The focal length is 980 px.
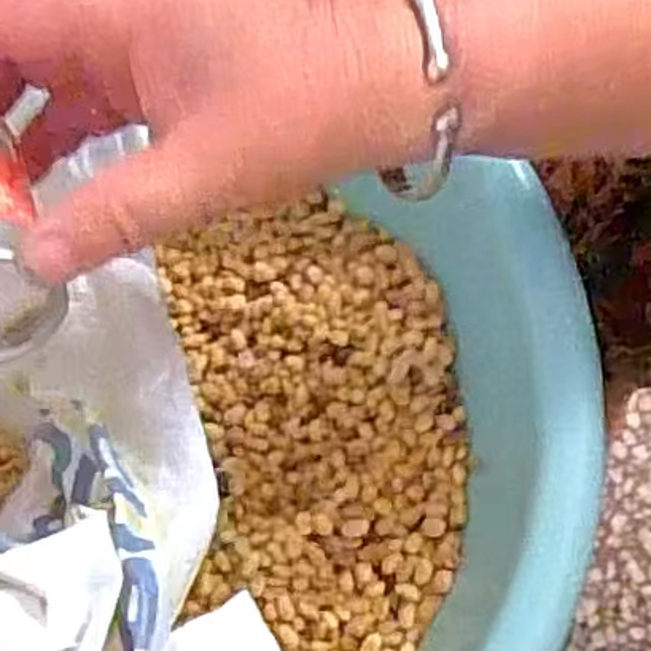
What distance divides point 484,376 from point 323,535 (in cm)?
8.6

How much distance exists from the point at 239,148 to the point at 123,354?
10.2 centimetres

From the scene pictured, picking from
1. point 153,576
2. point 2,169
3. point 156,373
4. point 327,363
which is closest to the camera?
point 153,576

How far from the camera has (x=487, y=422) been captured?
1.216ft

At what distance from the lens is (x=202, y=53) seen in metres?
0.239

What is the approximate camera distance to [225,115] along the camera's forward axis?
239 mm

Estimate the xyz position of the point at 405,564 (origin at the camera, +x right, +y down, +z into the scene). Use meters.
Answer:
(0.030, 0.090, 0.364)

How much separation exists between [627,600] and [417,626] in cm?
44.5

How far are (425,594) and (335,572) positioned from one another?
1.37 inches

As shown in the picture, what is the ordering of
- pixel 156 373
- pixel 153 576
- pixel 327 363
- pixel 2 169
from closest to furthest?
1. pixel 153 576
2. pixel 2 169
3. pixel 156 373
4. pixel 327 363

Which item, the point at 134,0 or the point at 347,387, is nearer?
the point at 134,0

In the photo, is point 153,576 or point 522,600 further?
point 522,600

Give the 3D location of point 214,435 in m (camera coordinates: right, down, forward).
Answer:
(-0.047, 0.046, 0.406)

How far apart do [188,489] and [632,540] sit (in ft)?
1.891

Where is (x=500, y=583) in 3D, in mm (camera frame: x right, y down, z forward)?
(60, 88, 331)

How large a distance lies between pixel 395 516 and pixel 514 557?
0.182 ft

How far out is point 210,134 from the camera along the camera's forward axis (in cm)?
24.0

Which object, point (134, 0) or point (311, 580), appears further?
point (311, 580)

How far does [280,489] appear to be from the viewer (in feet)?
1.238

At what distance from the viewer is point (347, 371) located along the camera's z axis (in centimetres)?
39.1

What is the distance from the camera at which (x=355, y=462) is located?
0.375 m

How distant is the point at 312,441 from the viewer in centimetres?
39.2

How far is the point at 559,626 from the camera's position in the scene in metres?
0.307
